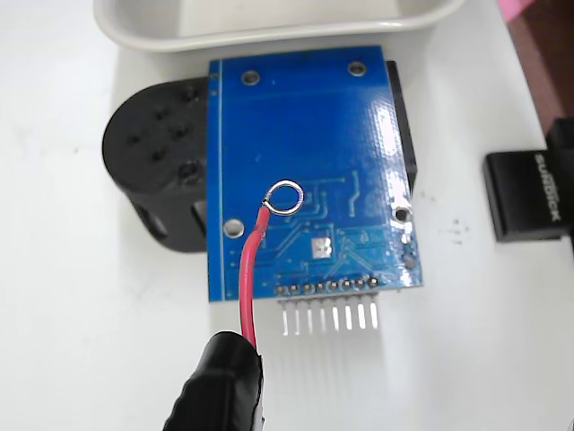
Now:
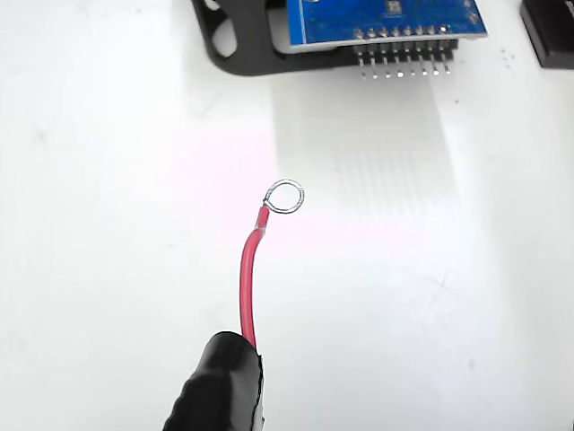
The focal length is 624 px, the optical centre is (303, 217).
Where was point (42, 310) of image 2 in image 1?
out of view
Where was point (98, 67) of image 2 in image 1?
[38, 223]
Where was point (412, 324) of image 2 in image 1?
out of view
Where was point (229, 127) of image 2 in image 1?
[165, 313]
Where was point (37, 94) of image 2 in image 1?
out of view
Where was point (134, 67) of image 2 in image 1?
[73, 228]
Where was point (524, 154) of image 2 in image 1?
[463, 353]
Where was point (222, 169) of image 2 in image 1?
[160, 361]
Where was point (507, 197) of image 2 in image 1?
[438, 402]
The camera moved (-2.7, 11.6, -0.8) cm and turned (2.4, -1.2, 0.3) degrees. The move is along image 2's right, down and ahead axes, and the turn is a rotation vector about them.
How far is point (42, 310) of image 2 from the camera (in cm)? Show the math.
Match in image 1: out of view, so can't triangulate
Depth ≈ 29.6 cm
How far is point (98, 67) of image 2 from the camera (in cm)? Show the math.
Match in image 1: (38, 223)
Lens distortion: too large to triangulate
Depth ≈ 36.8 cm
